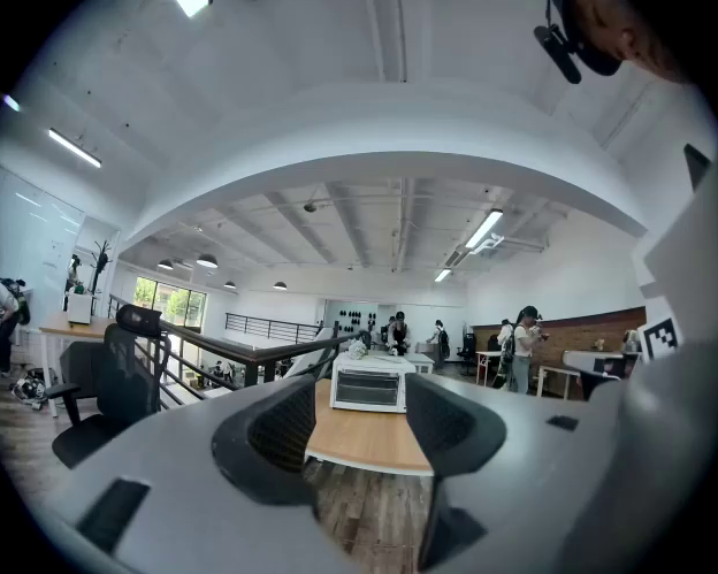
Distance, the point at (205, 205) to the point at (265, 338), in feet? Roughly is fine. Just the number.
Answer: 22
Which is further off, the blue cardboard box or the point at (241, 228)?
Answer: Blue cardboard box not found
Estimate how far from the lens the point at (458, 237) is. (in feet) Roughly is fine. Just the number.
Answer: 13
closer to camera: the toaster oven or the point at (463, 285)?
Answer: toaster oven
